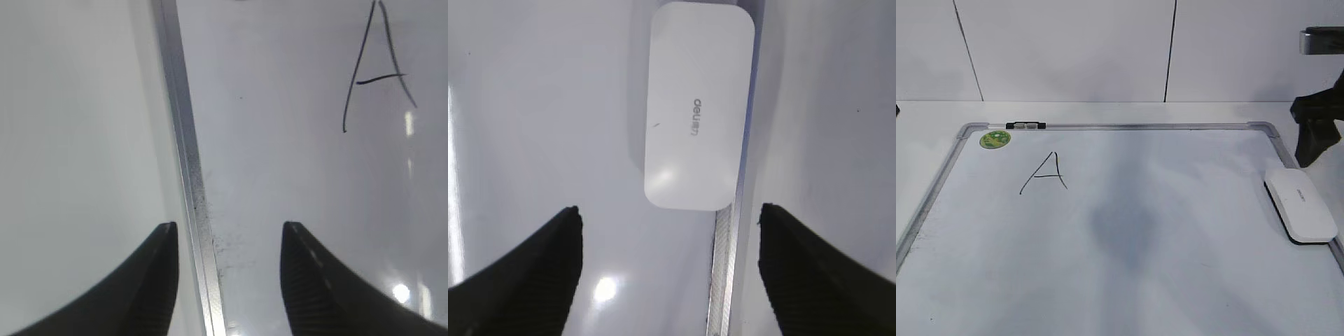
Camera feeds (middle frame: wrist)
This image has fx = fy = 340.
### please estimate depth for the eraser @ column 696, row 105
It's 8 inches away.

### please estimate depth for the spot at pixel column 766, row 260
It's 4 inches away.

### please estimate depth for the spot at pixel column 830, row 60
It's 9 inches away.

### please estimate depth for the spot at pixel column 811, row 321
It's 3 inches away.

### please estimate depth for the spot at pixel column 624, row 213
It's 10 inches away.

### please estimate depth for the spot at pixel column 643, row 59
It's 9 inches away.

